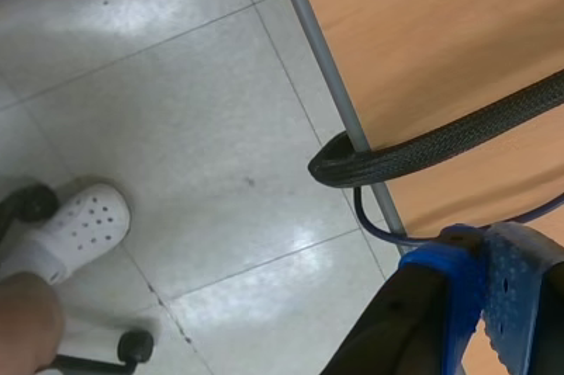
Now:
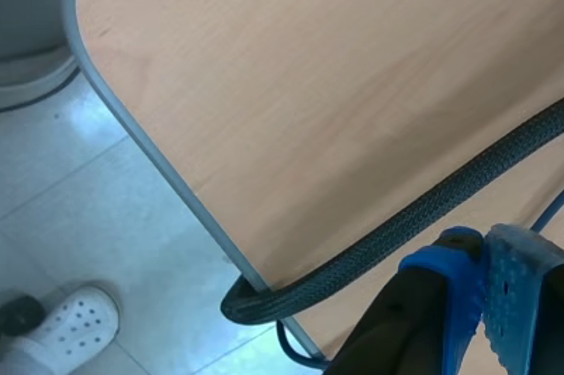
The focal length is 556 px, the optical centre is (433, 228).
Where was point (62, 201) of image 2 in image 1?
[95, 91]
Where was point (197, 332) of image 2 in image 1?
[205, 249]
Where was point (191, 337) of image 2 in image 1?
[198, 254]
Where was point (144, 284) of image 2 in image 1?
[161, 191]
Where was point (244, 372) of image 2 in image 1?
[243, 298]
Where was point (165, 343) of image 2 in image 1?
[171, 254]
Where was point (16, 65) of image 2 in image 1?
out of view
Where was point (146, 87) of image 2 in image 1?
out of view
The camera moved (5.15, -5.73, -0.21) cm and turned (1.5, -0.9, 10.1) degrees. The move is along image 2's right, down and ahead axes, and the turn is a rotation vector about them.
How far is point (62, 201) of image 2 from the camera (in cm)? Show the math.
Match in image 1: (95, 91)
Lens distortion: small
Corrected for the turn = (95, 91) rotated by (-1.5, 0.9, -10.1) degrees = (91, 167)
Shift in y = 167 - 201 = -34 px
Pixels from centre = 167 - 228 = -61 px
Depth = (focal length * move down - pixels from centre * move ahead) / shift = (556 * (-5.73) - (-61) * (-0.21)) / (-34) = (-3185.88 - 12.81) / (-34) = -3198.69 / (-34) = 94.1 cm
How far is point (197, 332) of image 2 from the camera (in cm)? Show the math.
Match in image 1: (205, 249)
Lens distortion: small
Corrected for the turn = (205, 249) rotated by (-1.5, 0.9, -10.1) degrees = (223, 302)
Shift in y = 302 - 332 = -30 px
Pixels from centre = 302 - 228 = 74 px
Depth = (focal length * move down - pixels from centre * move ahead) / shift = (556 * (-5.73) - 74 * (-0.21)) / (-30) = (-3185.88 - (-15.54)) / (-30) = -3170.34 / (-30) = 105.7 cm
